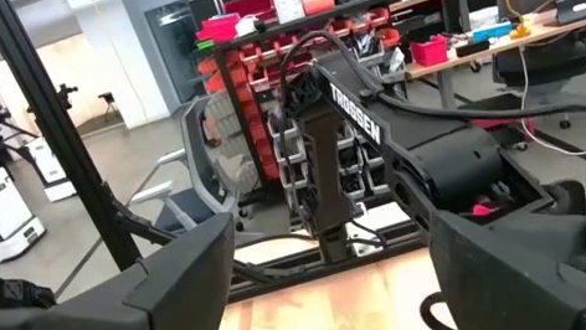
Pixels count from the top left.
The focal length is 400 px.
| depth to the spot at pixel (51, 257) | 3318 mm. |
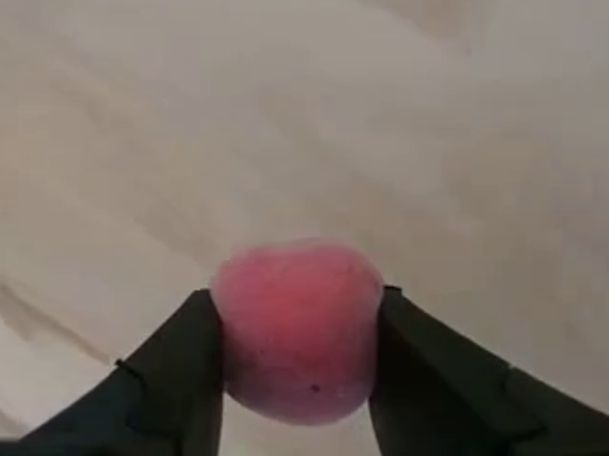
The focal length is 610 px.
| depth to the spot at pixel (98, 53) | 201 mm. |
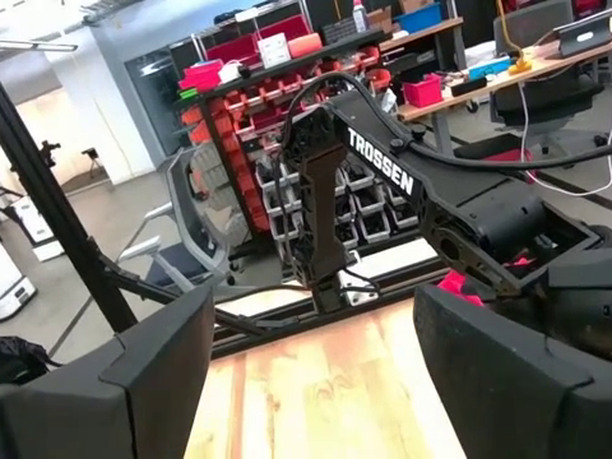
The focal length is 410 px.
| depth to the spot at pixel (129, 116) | 4996 mm. |
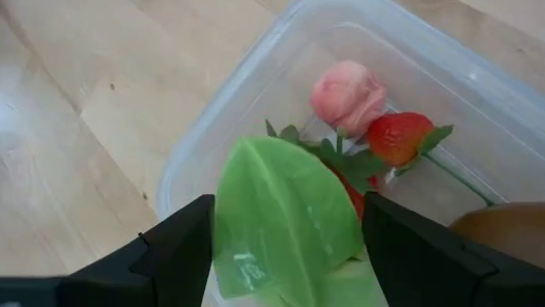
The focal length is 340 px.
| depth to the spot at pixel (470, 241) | 74 mm. |
